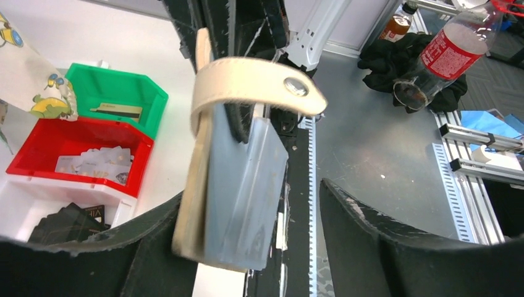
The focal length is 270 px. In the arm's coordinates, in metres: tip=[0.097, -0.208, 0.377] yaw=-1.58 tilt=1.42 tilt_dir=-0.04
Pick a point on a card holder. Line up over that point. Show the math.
Card holder: pixel (244, 179)
Spot straight below the gripper: (262, 182)
Error right in the image ≈ -0.010 m
Error up in the image ≈ 0.002 m
Image right, in the arm's axes = (cos(yaw), sin(yaw)) = (cos(-1.58), sin(-1.58)) = (-0.009, -1.000)
Image up, in the arm's axes = (-sin(yaw), cos(yaw)) = (1.000, -0.009)
Move = error right × image right + error up × image up = -0.010 × (-0.009, -1.000) + 0.002 × (1.000, -0.009) = (0.002, 0.010) m
Goal = tip + move = (0.097, -0.208) + (0.002, 0.010) = (0.099, -0.198) m
Length of the move = √(0.002² + 0.010²) = 0.010 m
Already lined up (within 0.02 m)? 0.010 < 0.02, so yes
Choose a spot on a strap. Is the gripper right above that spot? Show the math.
Strap: pixel (247, 83)
Spot straight below the gripper: (262, 182)
Error right in the image ≈ -0.017 m
Error up in the image ≈ 0.005 m
Image right, in the arm's axes = (cos(yaw), sin(yaw)) = (cos(-1.58), sin(-1.58)) = (-0.009, -1.000)
Image up, in the arm's axes = (-sin(yaw), cos(yaw)) = (1.000, -0.009)
Move = error right × image right + error up × image up = -0.017 × (-0.009, -1.000) + 0.005 × (1.000, -0.009) = (0.005, 0.017) m
Goal = tip + move = (0.097, -0.208) + (0.005, 0.017) = (0.102, -0.191) m
Length of the move = √(0.005² + 0.017²) = 0.018 m
Lined up (within 0.02 m)? 0.018 < 0.02, so yes
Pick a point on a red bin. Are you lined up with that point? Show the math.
Red bin: pixel (74, 179)
Spot straight below the gripper: (262, 182)
Error right in the image ≈ -0.246 m
Error up in the image ≈ 0.113 m
Image right, in the arm's axes = (cos(yaw), sin(yaw)) = (cos(-1.58), sin(-1.58)) = (-0.009, -1.000)
Image up, in the arm's axes = (-sin(yaw), cos(yaw)) = (1.000, -0.009)
Move = error right × image right + error up × image up = -0.246 × (-0.009, -1.000) + 0.113 × (1.000, -0.009) = (0.115, 0.245) m
Goal = tip + move = (0.097, -0.208) + (0.115, 0.245) = (0.212, 0.037) m
Length of the move = √(0.115² + 0.245²) = 0.271 m
Lined up (within 0.02 m)? 0.271 ≥ 0.02, so no
